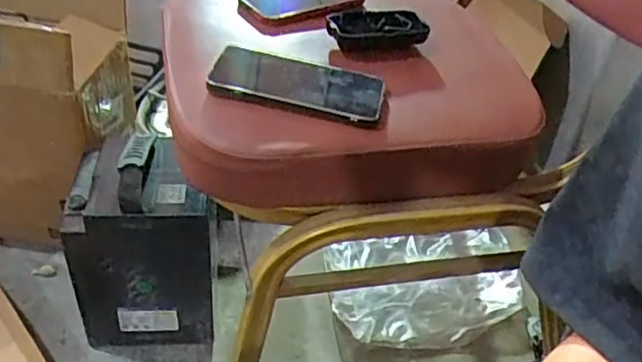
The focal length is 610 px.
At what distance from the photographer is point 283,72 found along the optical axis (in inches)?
22.43

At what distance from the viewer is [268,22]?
61.1 cm

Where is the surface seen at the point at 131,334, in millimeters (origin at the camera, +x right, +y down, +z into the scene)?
(-274, 221, 874)

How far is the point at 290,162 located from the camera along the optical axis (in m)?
0.523

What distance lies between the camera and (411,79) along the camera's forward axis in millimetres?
619

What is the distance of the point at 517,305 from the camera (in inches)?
39.17

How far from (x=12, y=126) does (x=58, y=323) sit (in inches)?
11.91

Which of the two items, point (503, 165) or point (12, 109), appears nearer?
point (503, 165)

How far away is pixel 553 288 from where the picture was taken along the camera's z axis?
14.76 inches

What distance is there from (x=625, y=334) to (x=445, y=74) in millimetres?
364

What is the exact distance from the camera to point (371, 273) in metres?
0.633

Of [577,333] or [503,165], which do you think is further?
[503,165]

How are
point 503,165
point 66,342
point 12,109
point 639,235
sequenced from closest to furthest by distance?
point 639,235, point 503,165, point 12,109, point 66,342

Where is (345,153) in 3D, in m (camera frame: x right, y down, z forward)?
(0.021, -0.023, 0.526)

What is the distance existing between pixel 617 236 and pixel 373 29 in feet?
1.242

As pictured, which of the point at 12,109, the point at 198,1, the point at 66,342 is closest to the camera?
the point at 198,1

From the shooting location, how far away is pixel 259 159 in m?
0.516

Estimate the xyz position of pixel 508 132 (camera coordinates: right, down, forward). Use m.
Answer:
(0.183, -0.047, 0.591)

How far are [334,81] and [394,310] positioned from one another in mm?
518

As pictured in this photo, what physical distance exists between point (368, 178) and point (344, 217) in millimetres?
44

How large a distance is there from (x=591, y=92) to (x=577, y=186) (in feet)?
2.359

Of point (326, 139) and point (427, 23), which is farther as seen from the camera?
point (427, 23)

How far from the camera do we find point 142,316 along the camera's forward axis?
2.792ft
